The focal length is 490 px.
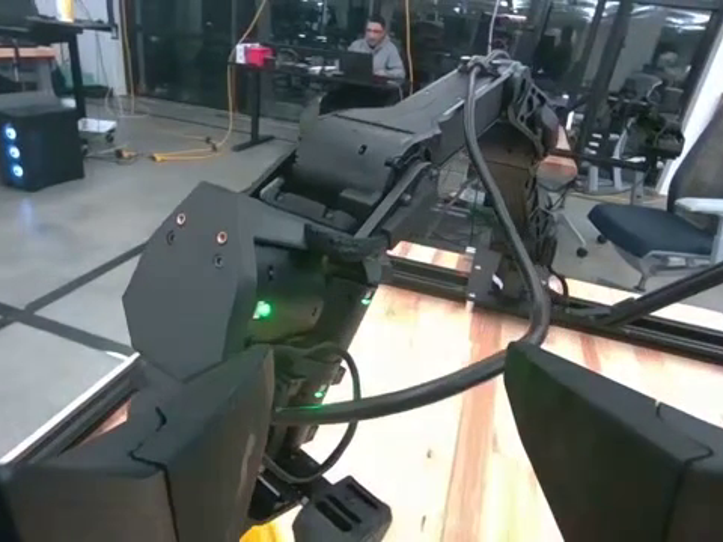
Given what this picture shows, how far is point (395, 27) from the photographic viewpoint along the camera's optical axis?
3.85 meters

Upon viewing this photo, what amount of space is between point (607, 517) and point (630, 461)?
0.01 metres

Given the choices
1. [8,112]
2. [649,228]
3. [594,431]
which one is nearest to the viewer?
[594,431]

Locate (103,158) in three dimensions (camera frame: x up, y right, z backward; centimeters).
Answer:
(93.9, -216.4, -402.3)

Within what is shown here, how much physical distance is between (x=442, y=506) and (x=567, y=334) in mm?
381

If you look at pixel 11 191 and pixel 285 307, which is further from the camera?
pixel 11 191

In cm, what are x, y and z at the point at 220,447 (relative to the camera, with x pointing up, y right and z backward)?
(-2.7, -2.1, -7.3)

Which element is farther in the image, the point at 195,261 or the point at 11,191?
the point at 11,191

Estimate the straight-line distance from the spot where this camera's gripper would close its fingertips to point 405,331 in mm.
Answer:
565

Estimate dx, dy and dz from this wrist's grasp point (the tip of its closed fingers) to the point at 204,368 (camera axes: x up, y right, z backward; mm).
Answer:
(-17, -68, -75)

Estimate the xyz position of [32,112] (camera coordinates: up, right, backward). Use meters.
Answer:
(1.041, -2.157, -3.128)

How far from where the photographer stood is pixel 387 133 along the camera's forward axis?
258mm

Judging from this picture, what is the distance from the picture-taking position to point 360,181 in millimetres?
247

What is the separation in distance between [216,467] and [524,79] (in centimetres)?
40.2

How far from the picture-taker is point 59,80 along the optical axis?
141.35 inches

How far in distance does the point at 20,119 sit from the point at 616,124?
11.378 feet

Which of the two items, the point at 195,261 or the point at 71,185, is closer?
the point at 195,261

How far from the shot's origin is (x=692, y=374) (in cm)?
65.5

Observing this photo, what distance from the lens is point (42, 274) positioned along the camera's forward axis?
7.603 feet

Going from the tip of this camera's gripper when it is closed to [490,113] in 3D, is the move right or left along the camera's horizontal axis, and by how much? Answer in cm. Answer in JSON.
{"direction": "right", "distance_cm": 8.9}

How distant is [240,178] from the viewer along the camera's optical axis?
12.559ft

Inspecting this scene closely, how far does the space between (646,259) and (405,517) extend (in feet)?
6.41

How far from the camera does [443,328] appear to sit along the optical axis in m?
0.68

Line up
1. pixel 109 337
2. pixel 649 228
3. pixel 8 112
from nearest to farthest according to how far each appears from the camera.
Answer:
pixel 109 337 < pixel 649 228 < pixel 8 112

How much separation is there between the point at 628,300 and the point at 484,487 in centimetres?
40.7

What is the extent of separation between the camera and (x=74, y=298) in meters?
2.17

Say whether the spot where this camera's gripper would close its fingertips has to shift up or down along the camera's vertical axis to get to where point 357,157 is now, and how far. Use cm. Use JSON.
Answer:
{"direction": "up", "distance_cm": 7.8}
